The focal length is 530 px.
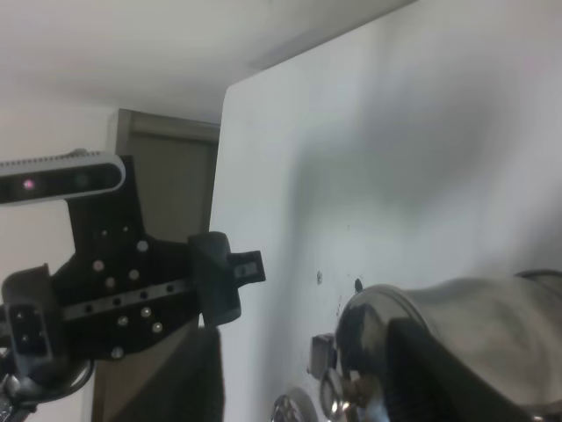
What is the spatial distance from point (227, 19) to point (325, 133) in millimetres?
148

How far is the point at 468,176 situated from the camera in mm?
297

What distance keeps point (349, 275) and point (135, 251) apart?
0.626ft

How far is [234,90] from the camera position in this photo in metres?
0.748

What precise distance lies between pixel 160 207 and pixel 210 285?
71.0 centimetres

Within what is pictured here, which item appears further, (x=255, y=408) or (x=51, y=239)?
(x=51, y=239)

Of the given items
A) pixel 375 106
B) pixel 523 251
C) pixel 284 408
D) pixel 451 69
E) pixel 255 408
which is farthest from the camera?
pixel 255 408

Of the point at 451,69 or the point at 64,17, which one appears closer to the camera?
the point at 451,69

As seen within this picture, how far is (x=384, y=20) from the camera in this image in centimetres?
39.9

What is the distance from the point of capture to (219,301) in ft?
0.900

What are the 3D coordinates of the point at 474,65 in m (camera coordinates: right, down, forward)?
(0.107, -0.082, 0.301)

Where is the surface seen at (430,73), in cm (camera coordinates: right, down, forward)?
(9.3, -8.7, 33.9)

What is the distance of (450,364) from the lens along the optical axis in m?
0.094

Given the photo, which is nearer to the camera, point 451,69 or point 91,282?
point 91,282

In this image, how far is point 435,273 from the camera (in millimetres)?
316

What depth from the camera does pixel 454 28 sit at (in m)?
0.321

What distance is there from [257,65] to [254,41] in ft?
0.246

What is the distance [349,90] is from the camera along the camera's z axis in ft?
1.427

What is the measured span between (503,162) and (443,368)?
0.680 feet

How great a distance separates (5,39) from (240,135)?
287 millimetres

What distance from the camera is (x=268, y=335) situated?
55.1 centimetres

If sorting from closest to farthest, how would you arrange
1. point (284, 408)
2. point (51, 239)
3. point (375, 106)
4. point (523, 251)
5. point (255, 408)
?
point (523, 251) < point (375, 106) < point (284, 408) < point (255, 408) < point (51, 239)

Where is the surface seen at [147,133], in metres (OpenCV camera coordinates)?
(-0.236, -0.138, 0.937)
